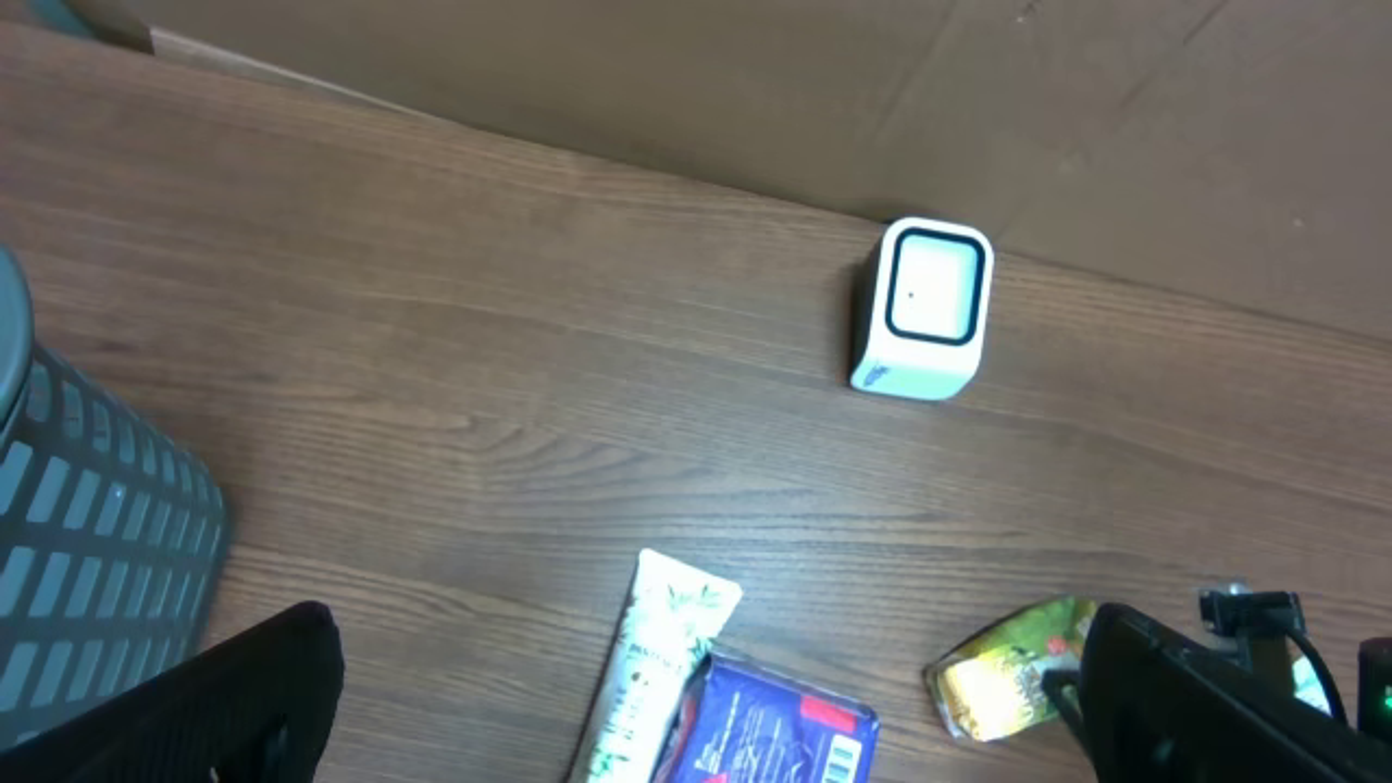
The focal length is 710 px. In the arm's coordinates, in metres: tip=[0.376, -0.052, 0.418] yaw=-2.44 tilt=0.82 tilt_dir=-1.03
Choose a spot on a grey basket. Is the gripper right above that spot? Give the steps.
Grey basket: at (114, 512)
Where the gripper would land: (592, 644)
Gap right in the picture ≈ -0.235 m
Gap up in the picture ≈ 0.056 m
Picture right, in the arm's axes = (cos(yaw), sin(yaw)) = (cos(-2.44), sin(-2.44)) = (-0.764, -0.645)
Picture up, in the arm's axes = (-sin(yaw), cos(yaw)) = (0.645, -0.764)
Move = gap right × picture right + gap up × picture up = -0.235 × (-0.764, -0.645) + 0.056 × (0.645, -0.764) = (0.216, 0.109) m
New position = tip + move = (0.376, -0.052) + (0.216, 0.109) = (0.592, 0.057) m
Distance to move = √(0.216² + 0.109²) = 0.242 m
Lined up (within 0.02 m)? 0.242 ≥ 0.02, so no
